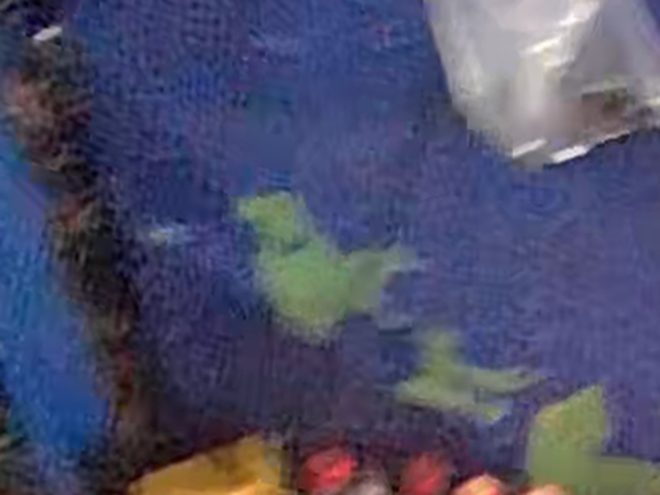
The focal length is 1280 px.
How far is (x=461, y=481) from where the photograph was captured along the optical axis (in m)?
1.505

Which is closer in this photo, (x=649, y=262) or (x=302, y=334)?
(x=649, y=262)

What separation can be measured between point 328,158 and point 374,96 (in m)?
0.108

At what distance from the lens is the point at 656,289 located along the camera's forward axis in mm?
1292

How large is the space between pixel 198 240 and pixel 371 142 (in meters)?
0.271

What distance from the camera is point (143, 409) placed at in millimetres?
1568

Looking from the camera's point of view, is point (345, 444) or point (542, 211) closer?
point (542, 211)

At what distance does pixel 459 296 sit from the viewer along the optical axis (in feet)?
4.515

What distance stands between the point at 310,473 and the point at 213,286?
247mm

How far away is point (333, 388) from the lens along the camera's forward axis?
149.2 centimetres

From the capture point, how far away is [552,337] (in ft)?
4.521

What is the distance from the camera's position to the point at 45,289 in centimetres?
155.5

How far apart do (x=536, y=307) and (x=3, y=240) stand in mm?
609

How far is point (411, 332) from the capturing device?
142.8 centimetres

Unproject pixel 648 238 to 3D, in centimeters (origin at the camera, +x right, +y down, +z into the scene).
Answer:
(31.5, -0.7, 124.6)

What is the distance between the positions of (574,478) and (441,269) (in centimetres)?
31.5

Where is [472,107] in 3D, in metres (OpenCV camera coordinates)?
(0.121, -0.119, 1.084)

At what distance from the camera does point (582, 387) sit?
4.625 ft

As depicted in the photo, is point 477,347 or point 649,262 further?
point 477,347

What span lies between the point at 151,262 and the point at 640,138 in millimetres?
606

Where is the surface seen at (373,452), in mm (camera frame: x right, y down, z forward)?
(54, 236, 1519)
